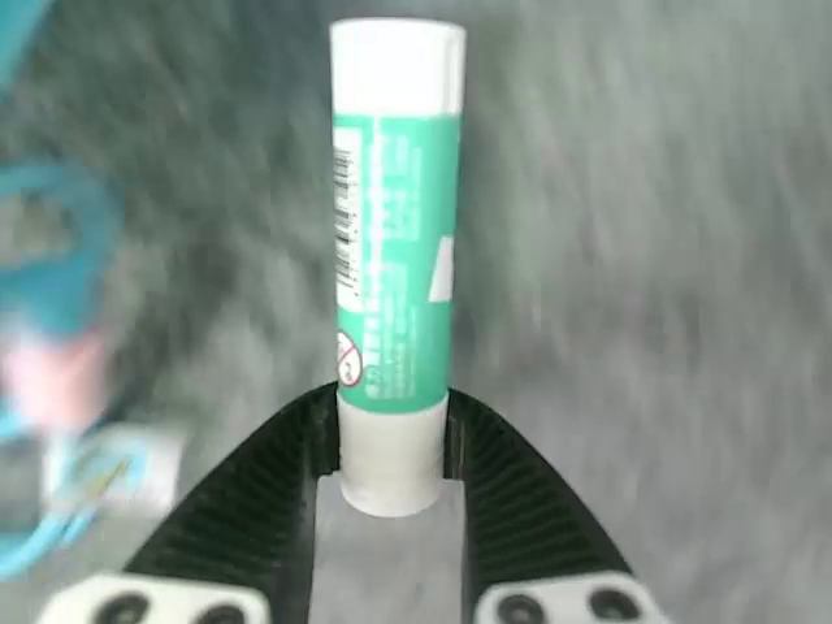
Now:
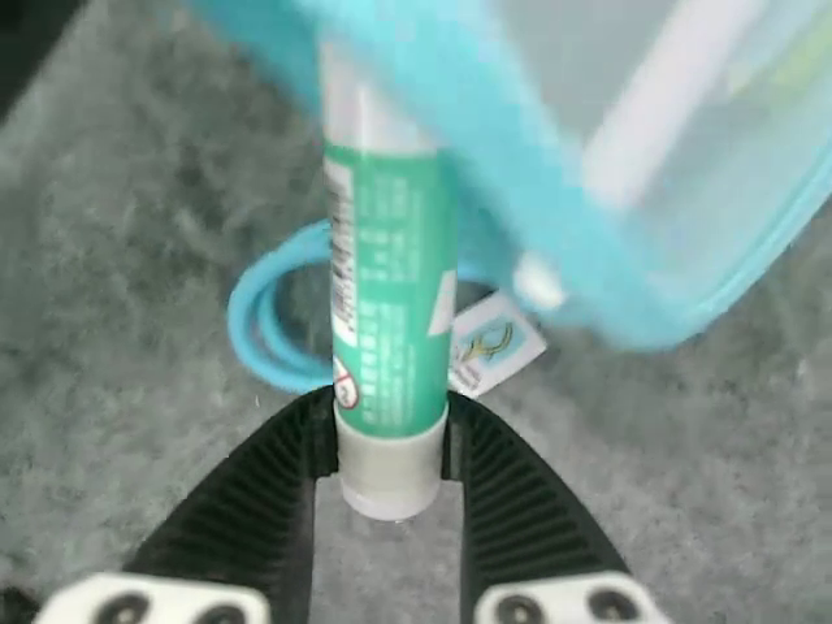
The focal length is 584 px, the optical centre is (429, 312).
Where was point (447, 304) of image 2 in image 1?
moved
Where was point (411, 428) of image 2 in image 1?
moved
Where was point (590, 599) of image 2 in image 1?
on the gripper
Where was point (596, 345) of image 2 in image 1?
hidden
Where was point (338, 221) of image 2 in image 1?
moved
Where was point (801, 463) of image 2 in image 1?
hidden
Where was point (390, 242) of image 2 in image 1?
moved
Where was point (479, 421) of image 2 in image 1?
on the gripper
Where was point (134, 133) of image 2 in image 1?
out of view
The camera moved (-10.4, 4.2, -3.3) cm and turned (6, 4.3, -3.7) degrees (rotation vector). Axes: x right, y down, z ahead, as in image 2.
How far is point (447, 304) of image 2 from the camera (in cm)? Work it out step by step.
In image 1: it moved, so can't triangulate
Depth by eye ≈ 10.5 cm
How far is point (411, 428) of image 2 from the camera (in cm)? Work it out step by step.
In image 1: it moved, so can't triangulate
Depth by eye ≈ 11.1 cm
